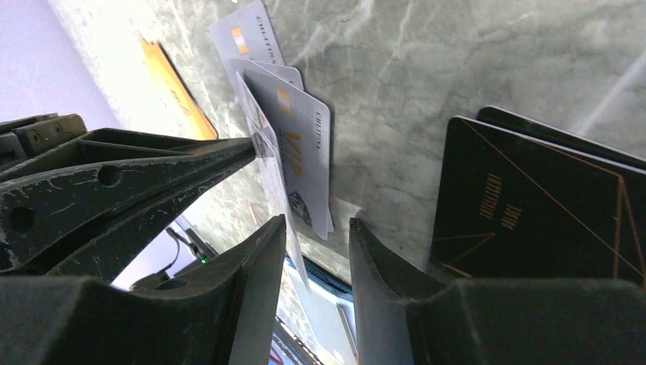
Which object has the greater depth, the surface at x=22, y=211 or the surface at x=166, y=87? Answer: The surface at x=166, y=87
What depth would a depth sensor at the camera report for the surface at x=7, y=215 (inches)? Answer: 3.4 inches
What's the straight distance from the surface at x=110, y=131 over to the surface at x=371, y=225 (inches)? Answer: 5.5 inches
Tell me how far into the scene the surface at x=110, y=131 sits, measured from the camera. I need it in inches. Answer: 6.6 inches
